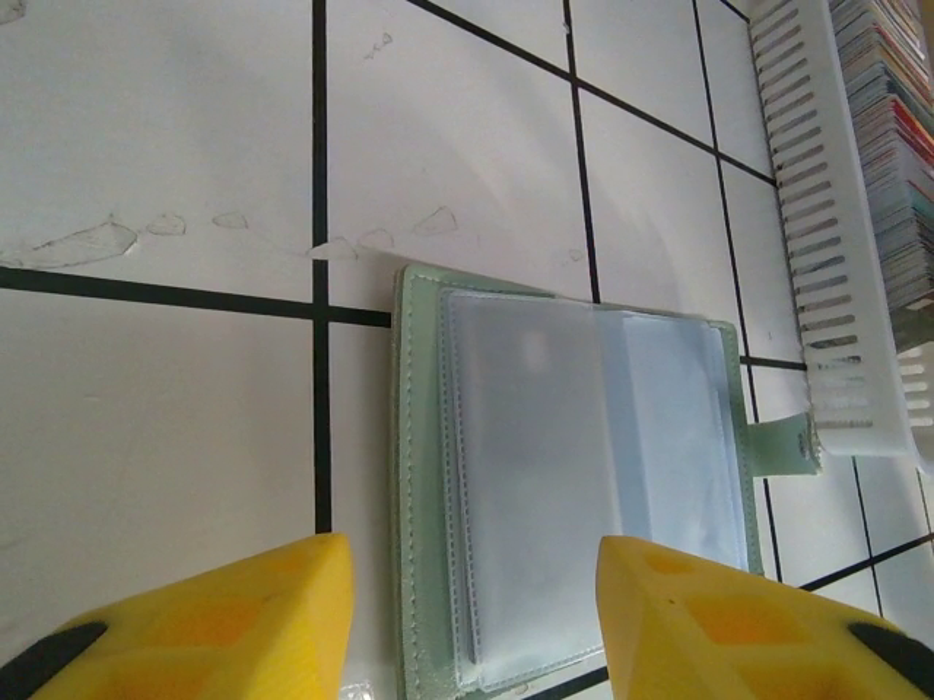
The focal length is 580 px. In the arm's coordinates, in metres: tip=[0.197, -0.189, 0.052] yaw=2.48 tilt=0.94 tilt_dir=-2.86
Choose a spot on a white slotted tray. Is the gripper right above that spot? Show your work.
White slotted tray: at (854, 375)
Where the gripper would land: (344, 546)
Gap right in the image ≈ 0.238 m
Gap up in the image ≈ 0.065 m
Image right, in the arm's axes = (cos(yaw), sin(yaw)) = (cos(2.48), sin(2.48)) = (-0.789, 0.614)
Image up, in the arm's axes = (-sin(yaw), cos(yaw)) = (-0.614, -0.789)
Move = gap right × image right + gap up × image up = 0.238 × (-0.789, 0.614) + 0.065 × (-0.614, -0.789) = (-0.228, 0.095) m
Goal = tip + move = (0.197, -0.189) + (-0.228, 0.095) = (-0.031, -0.094) m
Distance to move = √((-0.228)² + 0.095²) = 0.247 m
Lined up (within 0.02 m)? 0.247 ≥ 0.02, so no
